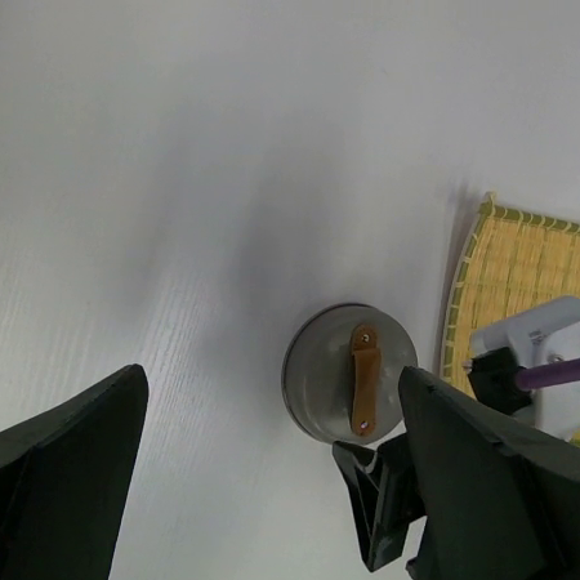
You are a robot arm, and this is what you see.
**What's the forward offset of the round grey lid at [320, 379] from the fingertips along the tool axis? Use m. Answer in a sentence.**
The forward offset of the round grey lid at [320, 379] from the gripper's fingertips along the tool axis is 0.114 m.

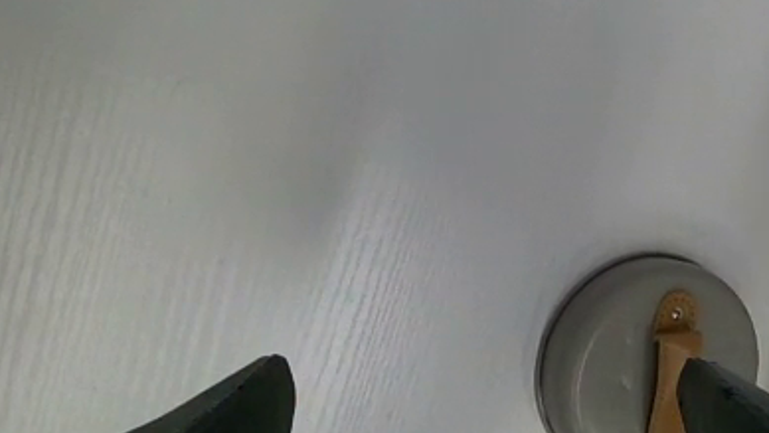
**What's the forward offset of the shallow round grey lid from the fingertips along the tool axis? Use m. Answer in a sentence.**
The forward offset of the shallow round grey lid from the gripper's fingertips along the tool axis is 0.107 m.

